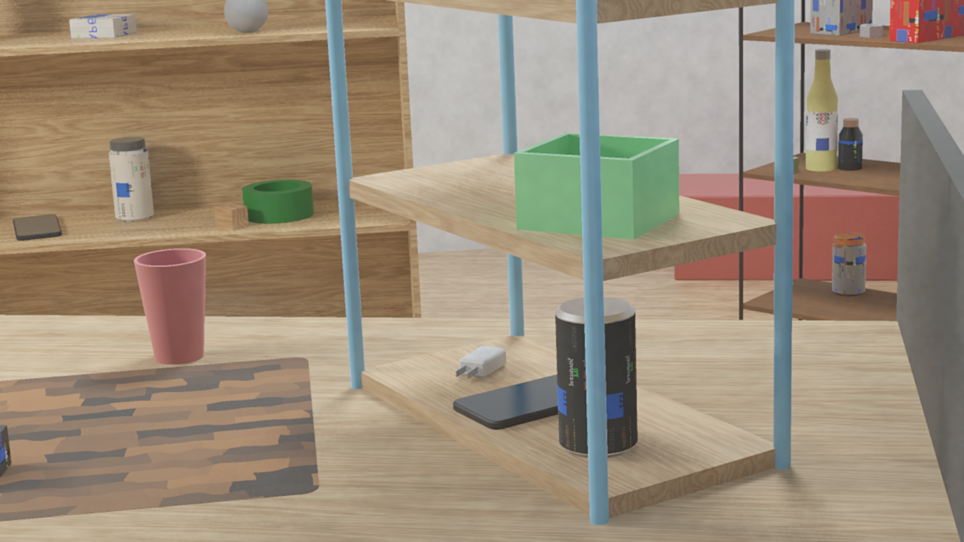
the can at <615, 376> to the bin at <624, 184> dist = 0.17 metres
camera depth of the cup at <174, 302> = 1.65 metres
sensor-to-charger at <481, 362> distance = 1.53 metres
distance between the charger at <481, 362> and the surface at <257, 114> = 1.24 metres
